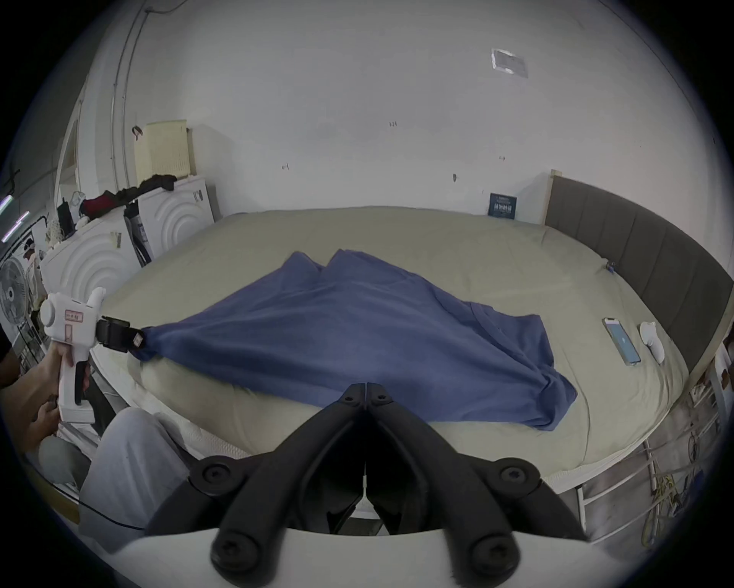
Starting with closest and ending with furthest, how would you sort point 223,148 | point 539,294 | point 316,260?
1. point 539,294
2. point 316,260
3. point 223,148

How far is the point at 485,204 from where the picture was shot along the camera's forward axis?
3.600 ft

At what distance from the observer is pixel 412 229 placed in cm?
72.0

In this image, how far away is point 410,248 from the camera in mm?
585

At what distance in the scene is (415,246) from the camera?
595 millimetres

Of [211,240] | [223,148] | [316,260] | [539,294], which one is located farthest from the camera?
[223,148]

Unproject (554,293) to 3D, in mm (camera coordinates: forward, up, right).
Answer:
(392, 2, 446)

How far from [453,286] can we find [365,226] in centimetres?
43.3

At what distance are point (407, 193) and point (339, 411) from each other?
1.239m

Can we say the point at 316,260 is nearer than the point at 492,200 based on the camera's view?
Yes

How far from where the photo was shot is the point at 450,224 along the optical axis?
2.552 feet

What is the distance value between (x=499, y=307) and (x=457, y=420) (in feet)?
0.847

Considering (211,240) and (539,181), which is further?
(539,181)

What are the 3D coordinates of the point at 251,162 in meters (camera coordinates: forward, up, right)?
(1.074, 0.830, -0.727)

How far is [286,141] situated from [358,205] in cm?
58.2

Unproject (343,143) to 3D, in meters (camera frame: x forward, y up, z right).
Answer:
(0.999, 0.825, -0.132)

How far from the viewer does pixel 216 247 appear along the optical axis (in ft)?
2.255

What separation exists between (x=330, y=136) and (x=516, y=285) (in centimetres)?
114.9

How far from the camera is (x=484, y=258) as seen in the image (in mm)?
530

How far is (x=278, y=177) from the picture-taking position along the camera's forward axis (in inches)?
44.54

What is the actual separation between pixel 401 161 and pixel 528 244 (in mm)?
785

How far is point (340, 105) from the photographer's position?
2.856 feet

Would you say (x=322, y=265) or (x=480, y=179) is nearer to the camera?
(x=322, y=265)
